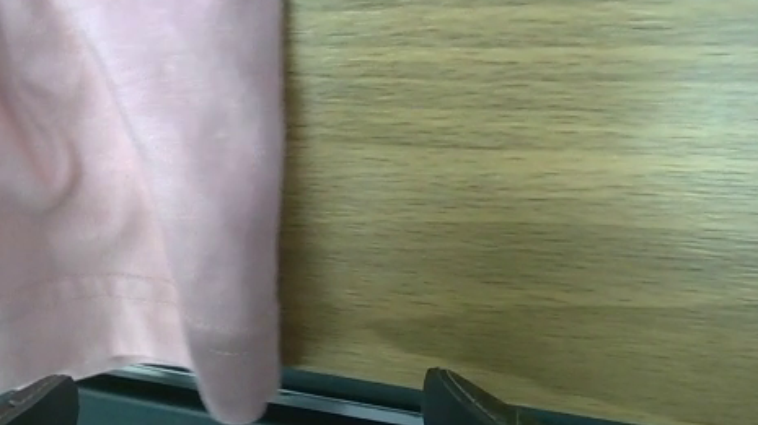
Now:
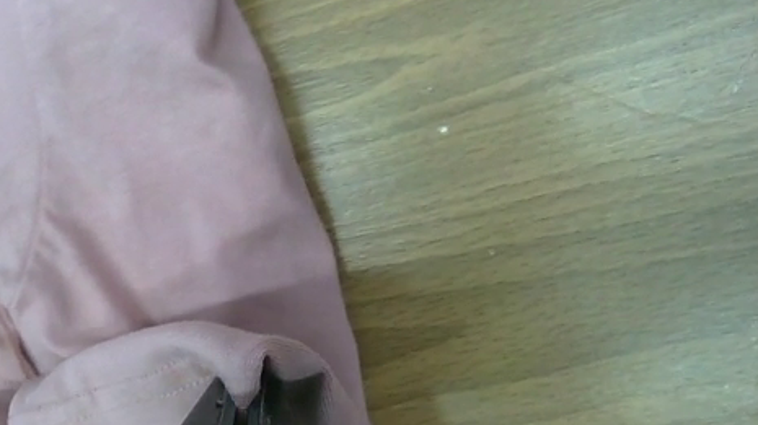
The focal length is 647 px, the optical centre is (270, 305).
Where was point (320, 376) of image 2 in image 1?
moved
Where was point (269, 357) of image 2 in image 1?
moved
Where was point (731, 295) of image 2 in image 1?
out of view
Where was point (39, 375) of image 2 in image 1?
out of view
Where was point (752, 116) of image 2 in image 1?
out of view
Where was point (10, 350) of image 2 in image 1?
out of view
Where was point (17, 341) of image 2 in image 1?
out of view
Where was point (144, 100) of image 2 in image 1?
out of view
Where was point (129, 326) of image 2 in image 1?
out of view
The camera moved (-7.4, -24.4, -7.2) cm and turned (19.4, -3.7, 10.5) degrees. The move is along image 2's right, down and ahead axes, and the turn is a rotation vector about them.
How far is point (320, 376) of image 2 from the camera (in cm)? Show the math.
Match in image 1: it moved, so can't triangulate
Depth by eye ≈ 15.3 cm
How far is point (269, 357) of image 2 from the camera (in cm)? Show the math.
Match in image 1: it moved, so can't triangulate
Depth by eye ≈ 13.9 cm
